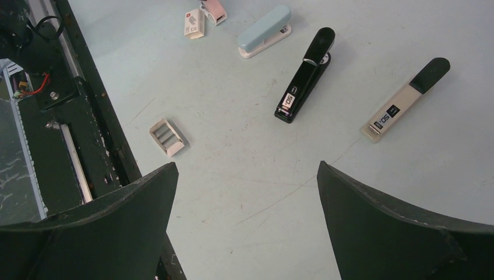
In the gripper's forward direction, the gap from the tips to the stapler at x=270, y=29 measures thirteen inches.
